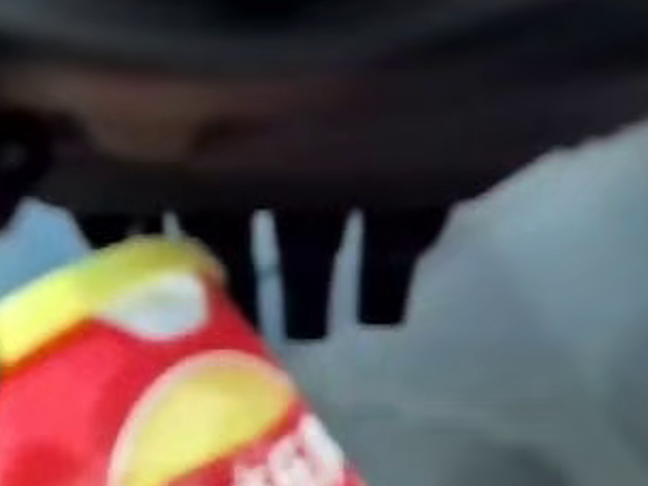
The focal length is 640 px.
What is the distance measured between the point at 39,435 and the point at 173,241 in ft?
0.147

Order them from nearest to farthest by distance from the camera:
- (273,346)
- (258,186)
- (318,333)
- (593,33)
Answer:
(593,33), (258,186), (318,333), (273,346)

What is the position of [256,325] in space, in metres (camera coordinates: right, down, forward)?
(-0.015, 0.018, 0.141)

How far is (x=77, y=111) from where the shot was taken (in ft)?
0.213

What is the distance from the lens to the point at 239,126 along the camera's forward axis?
0.222 feet

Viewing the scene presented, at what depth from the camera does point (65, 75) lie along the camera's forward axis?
2.32 inches

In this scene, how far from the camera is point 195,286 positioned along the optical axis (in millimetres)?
125

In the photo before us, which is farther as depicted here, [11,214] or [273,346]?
[273,346]

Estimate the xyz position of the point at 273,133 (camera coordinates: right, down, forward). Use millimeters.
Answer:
(-5, -11, 70)

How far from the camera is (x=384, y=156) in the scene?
76 millimetres

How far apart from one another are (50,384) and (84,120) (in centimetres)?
6.2

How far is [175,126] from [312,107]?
0.014 meters

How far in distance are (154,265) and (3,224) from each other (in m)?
0.049

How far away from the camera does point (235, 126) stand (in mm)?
68

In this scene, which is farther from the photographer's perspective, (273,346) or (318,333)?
(273,346)

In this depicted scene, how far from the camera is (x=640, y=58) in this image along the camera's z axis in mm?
62

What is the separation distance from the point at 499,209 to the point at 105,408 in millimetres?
185

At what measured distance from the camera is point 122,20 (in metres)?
0.055

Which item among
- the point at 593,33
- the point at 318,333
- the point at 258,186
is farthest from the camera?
the point at 318,333

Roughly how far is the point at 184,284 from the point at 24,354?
0.032 m

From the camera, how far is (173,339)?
0.118 metres

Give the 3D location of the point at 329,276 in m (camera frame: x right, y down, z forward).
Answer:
(0.001, 0.007, 0.132)

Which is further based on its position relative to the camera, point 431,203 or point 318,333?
point 318,333
